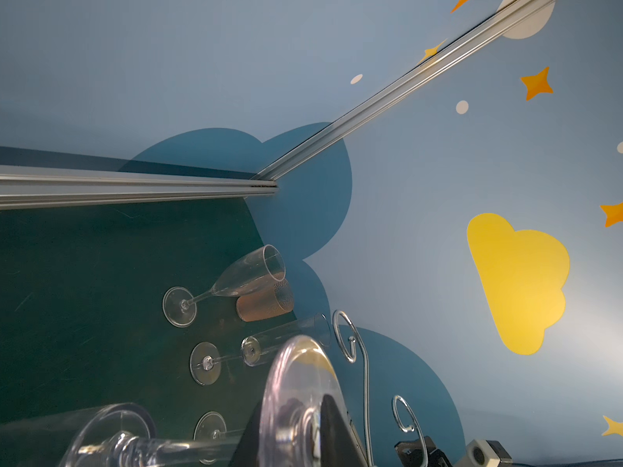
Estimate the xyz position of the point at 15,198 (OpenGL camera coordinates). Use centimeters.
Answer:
(-29.3, 3.3, -24.3)

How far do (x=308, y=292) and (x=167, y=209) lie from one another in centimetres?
49.0

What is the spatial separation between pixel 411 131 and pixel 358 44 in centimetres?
31.9

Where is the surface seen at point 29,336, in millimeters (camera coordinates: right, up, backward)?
(-311, -104, -256)

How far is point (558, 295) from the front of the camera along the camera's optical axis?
2.140ft

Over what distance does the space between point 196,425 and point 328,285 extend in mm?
512

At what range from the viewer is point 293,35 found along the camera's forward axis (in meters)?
0.332

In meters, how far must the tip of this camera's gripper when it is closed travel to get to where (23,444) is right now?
0.324

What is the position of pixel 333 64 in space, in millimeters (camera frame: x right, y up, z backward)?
(32, 248, -446)

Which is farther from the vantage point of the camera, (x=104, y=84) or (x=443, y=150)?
(x=443, y=150)

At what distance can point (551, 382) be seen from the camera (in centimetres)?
67.8

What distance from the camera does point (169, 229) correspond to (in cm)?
48.6

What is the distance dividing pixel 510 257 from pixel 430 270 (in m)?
0.177

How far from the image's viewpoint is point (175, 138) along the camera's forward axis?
0.408 m

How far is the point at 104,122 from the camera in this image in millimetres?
296

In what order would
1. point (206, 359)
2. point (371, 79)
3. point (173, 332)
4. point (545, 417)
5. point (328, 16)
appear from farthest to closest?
point (545, 417), point (371, 79), point (206, 359), point (173, 332), point (328, 16)

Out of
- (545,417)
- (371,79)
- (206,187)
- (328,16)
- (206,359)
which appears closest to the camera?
(328,16)

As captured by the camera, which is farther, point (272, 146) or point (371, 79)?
point (272, 146)

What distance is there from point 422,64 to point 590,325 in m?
0.687

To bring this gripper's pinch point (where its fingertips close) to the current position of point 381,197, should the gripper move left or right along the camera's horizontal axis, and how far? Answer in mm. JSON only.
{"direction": "right", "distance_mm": 193}

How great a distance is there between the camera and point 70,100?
0.819 ft

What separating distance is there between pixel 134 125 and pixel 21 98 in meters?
0.112

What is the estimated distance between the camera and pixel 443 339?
739mm

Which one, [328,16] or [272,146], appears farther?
[272,146]

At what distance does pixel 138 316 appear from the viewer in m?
0.369

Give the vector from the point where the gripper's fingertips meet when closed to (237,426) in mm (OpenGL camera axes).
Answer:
(-131, -275, -359)

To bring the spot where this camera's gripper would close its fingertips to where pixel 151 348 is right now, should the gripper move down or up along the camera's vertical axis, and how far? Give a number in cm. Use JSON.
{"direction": "down", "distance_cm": 10.3}
